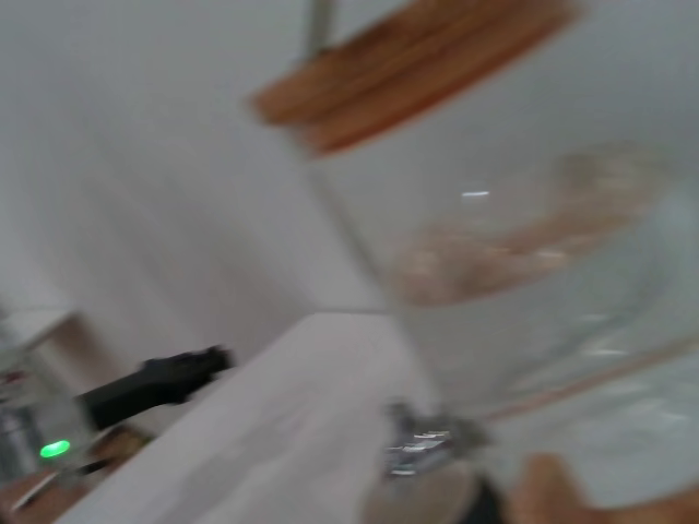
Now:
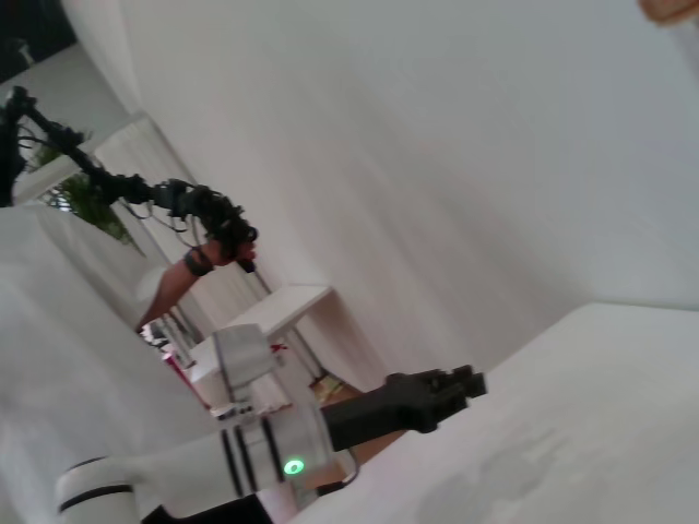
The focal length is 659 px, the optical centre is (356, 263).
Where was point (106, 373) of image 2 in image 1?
out of view
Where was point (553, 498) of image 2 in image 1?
[291, 458]
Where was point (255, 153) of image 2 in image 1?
out of view
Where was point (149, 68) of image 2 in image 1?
out of view
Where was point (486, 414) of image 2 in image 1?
[237, 403]
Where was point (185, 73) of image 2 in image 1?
out of view
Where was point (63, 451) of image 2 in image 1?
out of view
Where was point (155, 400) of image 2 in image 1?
out of view
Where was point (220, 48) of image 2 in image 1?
out of view
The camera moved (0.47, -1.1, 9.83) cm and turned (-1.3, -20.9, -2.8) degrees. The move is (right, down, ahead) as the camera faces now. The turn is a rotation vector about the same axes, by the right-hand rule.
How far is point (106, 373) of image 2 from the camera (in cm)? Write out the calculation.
Same point in image 1: out of view, so can't triangulate
Depth by eye: about 101.5 cm
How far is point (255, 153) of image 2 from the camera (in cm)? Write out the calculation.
Same point in image 1: out of view, so can't triangulate
Depth by eye: about 183.7 cm
